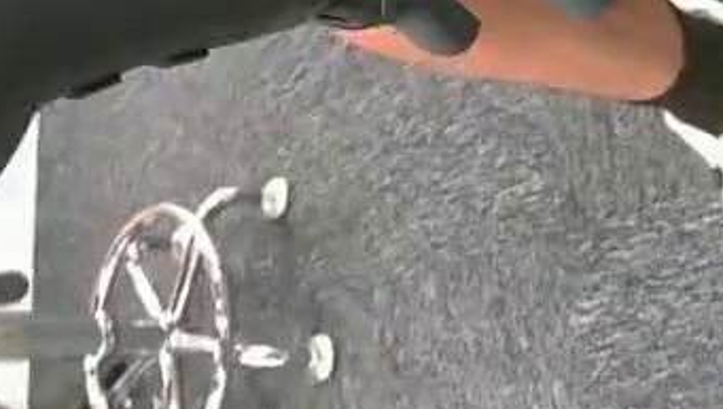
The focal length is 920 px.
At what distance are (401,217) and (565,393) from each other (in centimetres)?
26.3

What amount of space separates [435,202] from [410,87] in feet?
0.404

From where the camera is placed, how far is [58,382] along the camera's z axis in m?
1.423

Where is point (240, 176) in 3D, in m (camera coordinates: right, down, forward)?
(-0.137, -0.033, 1.147)

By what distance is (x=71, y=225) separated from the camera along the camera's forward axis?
1.551 meters

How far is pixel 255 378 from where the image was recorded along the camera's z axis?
1074mm

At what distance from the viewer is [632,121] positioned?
673mm

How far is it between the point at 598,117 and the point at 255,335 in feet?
1.728

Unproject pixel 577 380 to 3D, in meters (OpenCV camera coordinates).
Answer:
(0.165, 0.135, 0.690)

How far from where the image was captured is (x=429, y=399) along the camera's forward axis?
83.5cm

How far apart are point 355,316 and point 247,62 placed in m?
0.391

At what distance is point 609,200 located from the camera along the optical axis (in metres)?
0.682

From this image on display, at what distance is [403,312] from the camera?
87.5cm

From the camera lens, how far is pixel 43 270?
1621mm

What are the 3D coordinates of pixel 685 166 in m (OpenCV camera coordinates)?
(0.230, -0.027, 0.628)

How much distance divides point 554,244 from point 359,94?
0.326m

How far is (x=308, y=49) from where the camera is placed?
1.063m
